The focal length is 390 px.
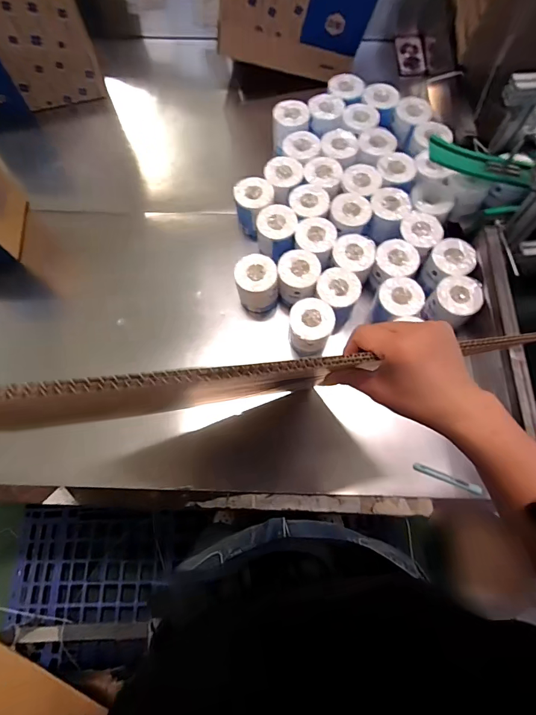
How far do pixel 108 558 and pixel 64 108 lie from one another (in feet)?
5.042

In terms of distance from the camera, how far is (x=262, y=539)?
17.68 inches

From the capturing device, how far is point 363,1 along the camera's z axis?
3.350 ft

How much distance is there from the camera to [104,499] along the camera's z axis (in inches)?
27.41

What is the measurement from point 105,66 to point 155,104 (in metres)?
0.200

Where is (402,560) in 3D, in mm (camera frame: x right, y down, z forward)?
(159, 239, 455)

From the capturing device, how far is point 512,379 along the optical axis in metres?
0.762

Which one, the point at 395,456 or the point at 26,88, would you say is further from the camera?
the point at 26,88

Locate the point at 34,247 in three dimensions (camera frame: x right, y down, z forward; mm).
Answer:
(-638, -300, 1054)

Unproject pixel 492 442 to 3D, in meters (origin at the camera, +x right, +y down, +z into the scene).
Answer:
(0.181, 0.068, 0.310)

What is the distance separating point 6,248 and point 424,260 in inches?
41.65

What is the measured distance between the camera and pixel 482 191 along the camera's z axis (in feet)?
3.156

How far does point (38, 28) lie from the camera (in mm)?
1045

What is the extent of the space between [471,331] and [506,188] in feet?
1.213

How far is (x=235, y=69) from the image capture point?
4.629ft

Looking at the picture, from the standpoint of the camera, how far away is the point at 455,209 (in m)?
1.001

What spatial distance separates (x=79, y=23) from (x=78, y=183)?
485 mm

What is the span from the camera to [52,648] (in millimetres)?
1273

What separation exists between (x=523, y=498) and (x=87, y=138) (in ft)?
5.223

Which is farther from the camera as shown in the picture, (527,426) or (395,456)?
(395,456)

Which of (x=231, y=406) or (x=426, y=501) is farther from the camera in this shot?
(x=231, y=406)

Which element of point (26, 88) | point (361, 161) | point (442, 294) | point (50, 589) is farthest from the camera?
point (50, 589)

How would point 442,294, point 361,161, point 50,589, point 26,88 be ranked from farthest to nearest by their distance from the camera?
1. point 50,589
2. point 26,88
3. point 361,161
4. point 442,294
